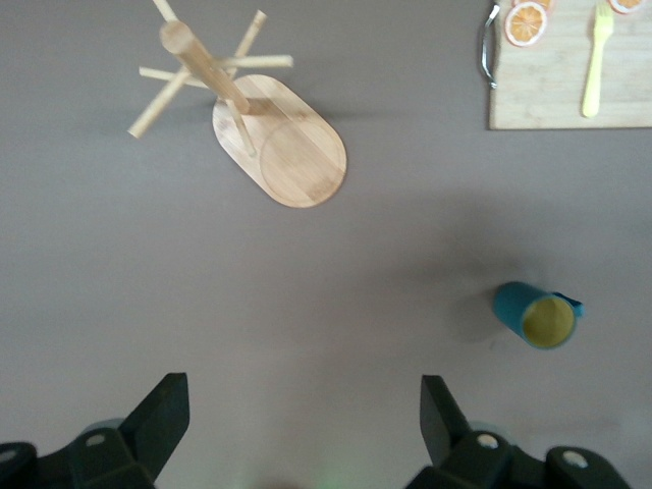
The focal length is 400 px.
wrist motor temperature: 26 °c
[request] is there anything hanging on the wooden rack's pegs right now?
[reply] no, they're empty
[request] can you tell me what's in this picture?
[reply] a grey surface with a wooden peg rack, a blue mug with a yellow inside, and a board with a yellow fork and orange slices on it, with two black gripper fingers at the bottom.
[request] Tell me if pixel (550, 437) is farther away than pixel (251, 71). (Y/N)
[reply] Y.
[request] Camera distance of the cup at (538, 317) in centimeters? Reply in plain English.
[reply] About 61.6 centimetres from the camera.
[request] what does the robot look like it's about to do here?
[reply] it looks like it's about to pick up the mug, maybe to hang it on the wooden rack.
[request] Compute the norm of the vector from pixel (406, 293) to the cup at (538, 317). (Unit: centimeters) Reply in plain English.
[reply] That's roughly 20.6 centimetres.
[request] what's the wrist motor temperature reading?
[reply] the wrist motor is at 26 °c.
